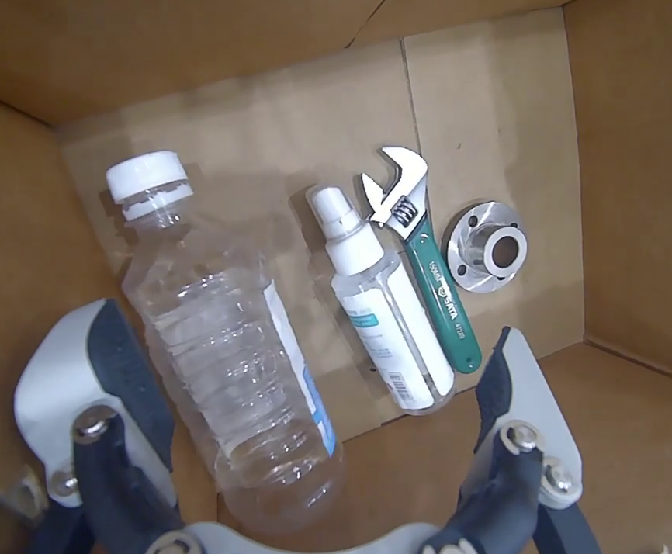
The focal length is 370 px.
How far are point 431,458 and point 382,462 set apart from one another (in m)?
0.028

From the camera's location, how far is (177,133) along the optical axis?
0.545ft

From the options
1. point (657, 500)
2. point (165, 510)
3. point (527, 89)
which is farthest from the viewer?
point (527, 89)

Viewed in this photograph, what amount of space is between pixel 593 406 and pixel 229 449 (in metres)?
0.198

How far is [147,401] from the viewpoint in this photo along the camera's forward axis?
0.095 metres

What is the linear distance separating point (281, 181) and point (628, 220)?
0.187m

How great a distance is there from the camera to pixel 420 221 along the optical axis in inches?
7.64

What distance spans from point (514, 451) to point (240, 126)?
0.164 m

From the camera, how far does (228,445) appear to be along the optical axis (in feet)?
0.485

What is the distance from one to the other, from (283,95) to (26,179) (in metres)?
0.110

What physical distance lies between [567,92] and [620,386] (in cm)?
16.8

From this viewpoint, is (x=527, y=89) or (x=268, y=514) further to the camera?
(x=527, y=89)

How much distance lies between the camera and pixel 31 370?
0.079 metres

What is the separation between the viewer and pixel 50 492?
0.233 feet

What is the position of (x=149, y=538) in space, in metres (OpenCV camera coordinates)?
(-0.033, 0.047, 0.059)

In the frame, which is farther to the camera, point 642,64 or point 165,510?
point 642,64

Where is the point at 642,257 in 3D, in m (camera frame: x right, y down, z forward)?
(0.166, -0.011, 0.205)

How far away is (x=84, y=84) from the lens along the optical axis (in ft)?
0.404

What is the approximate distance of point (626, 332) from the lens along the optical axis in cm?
22.4

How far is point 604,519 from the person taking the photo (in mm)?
150

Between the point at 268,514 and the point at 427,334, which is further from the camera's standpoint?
the point at 427,334

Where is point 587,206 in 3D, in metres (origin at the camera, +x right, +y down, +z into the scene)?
(0.148, -0.041, 0.227)

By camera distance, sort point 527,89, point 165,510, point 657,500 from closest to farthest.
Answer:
point 165,510 → point 657,500 → point 527,89
